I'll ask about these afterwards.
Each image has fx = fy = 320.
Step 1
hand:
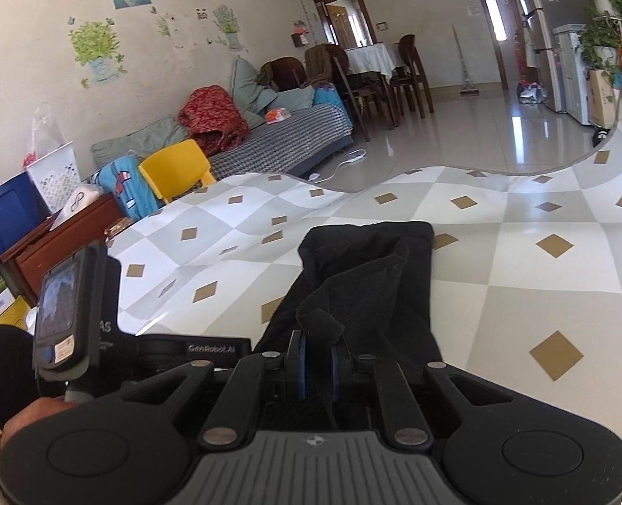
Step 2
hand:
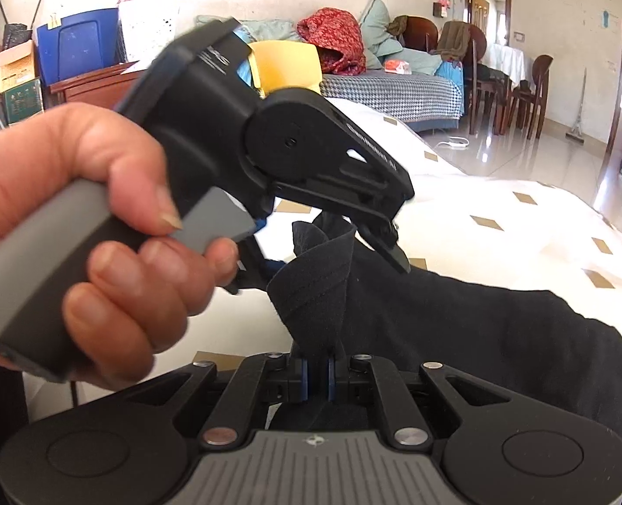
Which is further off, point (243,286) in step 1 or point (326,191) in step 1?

point (326,191) in step 1

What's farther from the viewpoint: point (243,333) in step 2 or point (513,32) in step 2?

point (513,32) in step 2

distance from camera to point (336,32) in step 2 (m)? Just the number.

1.33

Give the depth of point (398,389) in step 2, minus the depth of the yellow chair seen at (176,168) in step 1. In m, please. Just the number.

-1.02

